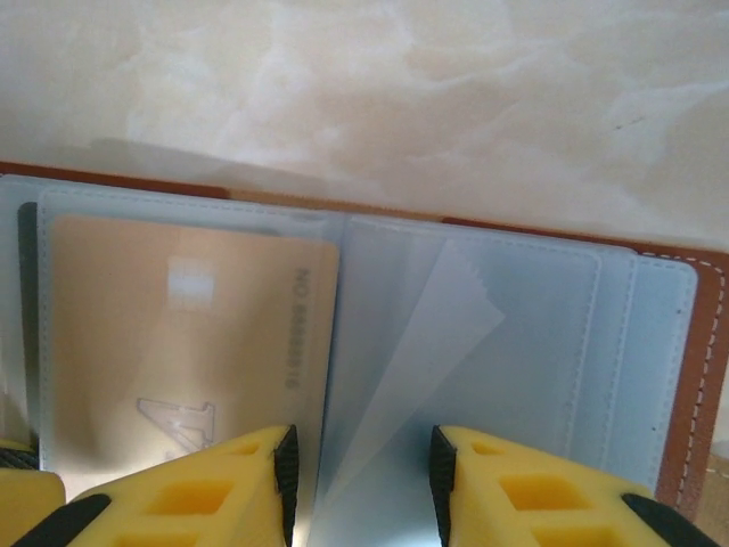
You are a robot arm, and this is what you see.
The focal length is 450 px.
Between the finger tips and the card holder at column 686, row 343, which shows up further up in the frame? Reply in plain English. In the frame, the card holder at column 686, row 343 appears further up.
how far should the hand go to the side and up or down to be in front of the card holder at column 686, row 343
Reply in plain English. The move is 5.8 centimetres right and 2.6 centimetres up.
